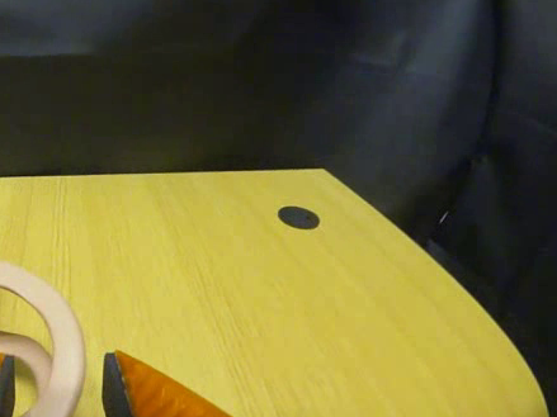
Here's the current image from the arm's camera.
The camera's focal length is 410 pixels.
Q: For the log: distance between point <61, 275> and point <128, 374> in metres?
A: Approximately 0.202 metres.
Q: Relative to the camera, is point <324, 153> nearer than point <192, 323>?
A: no
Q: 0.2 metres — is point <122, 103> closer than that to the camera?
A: no
